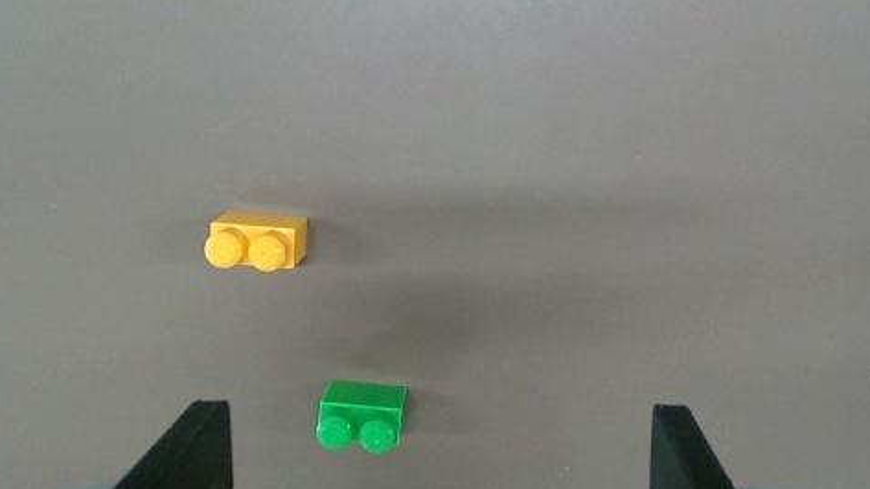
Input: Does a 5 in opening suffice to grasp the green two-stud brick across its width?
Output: yes
